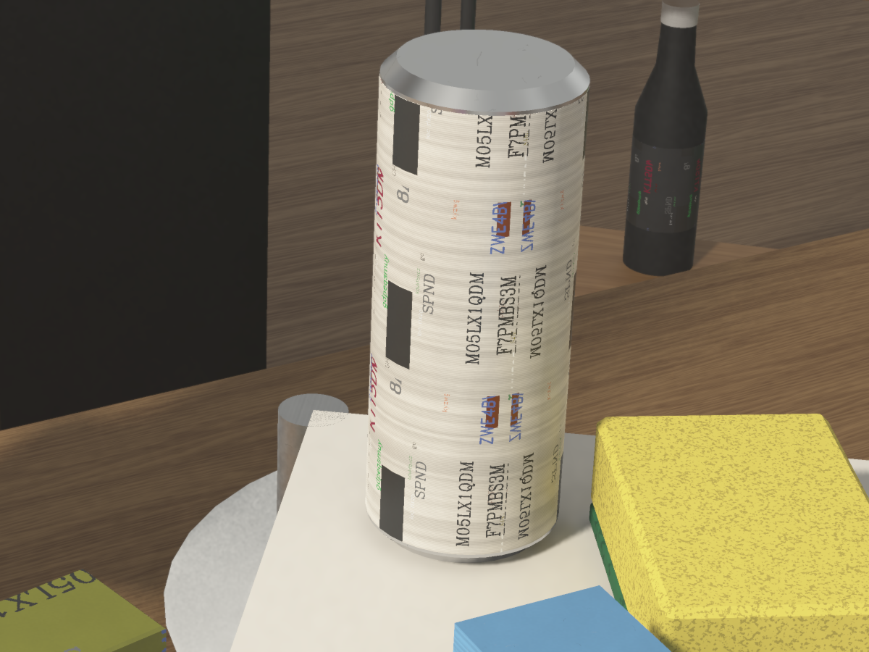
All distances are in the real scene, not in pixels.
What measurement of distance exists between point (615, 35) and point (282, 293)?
125.3 cm

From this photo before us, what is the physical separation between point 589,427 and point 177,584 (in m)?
0.26

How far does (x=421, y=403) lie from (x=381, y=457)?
25 millimetres

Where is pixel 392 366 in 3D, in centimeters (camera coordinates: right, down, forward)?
(-1.1, 1.1, 62.8)

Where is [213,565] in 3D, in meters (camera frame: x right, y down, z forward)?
(-0.089, 0.097, 0.978)

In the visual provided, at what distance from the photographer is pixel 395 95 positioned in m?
0.60

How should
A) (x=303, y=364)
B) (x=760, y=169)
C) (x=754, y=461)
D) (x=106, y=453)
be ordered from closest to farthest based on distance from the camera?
(x=754, y=461) < (x=106, y=453) < (x=303, y=364) < (x=760, y=169)

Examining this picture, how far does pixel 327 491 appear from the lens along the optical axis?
67.9cm

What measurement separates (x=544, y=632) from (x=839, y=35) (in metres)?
3.98

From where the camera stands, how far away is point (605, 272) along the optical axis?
2039 mm

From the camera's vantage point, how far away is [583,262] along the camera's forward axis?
2.05 meters

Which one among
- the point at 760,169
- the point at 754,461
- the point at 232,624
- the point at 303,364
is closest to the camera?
the point at 754,461

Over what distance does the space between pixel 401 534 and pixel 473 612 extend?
0.03 meters

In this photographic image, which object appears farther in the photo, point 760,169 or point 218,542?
point 760,169

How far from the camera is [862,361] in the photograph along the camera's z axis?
1.21 metres

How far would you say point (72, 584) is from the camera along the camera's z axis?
2.051 feet

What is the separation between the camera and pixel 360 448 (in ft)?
2.30

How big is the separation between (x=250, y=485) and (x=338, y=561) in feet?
1.27

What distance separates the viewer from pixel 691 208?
201.8cm

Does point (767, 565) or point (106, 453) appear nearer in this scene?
point (767, 565)

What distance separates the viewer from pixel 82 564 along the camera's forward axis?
39.71 inches

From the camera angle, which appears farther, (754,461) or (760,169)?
(760,169)

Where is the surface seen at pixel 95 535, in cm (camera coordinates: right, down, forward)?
(-14.4, 8.9, 103.0)
